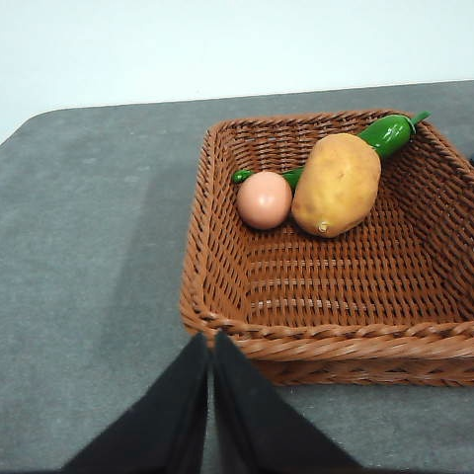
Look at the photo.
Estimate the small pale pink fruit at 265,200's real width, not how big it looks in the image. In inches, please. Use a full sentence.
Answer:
The span of the small pale pink fruit at 265,200 from edge to edge is 1.6 in.
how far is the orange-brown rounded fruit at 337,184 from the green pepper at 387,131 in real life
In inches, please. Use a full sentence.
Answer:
distance from the green pepper to the orange-brown rounded fruit at 337,184 is roughly 4.2 in
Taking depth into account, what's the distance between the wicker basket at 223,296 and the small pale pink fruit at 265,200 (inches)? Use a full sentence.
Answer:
From the wicker basket to the small pale pink fruit at 265,200 it is 4.0 in.
